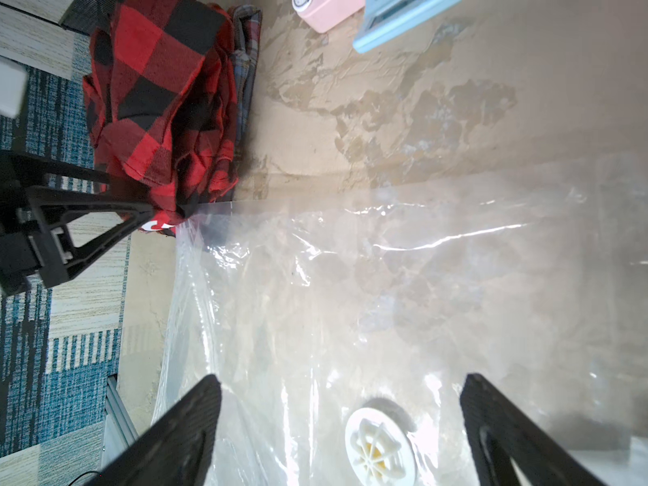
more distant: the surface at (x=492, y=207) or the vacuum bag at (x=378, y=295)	The vacuum bag at (x=378, y=295).
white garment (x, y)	Can't see any white garment.
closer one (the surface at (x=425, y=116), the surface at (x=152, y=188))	The surface at (x=425, y=116).
